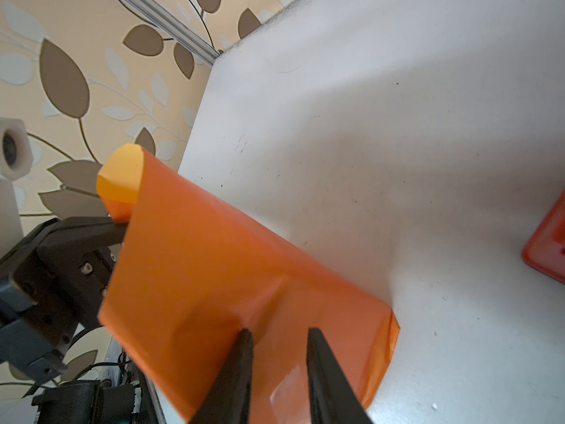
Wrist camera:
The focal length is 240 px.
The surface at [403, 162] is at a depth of 210 millimeters.
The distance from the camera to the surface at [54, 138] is 542 millimeters.
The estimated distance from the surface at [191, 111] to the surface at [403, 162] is 697 millimeters.
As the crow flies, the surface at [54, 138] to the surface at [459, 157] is 767 millimeters.
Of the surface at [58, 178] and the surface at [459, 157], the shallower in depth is the surface at [459, 157].
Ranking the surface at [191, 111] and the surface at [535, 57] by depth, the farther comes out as the surface at [191, 111].
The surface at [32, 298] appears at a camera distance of 137 millimeters.
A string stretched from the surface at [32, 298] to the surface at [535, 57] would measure 351 millimeters.
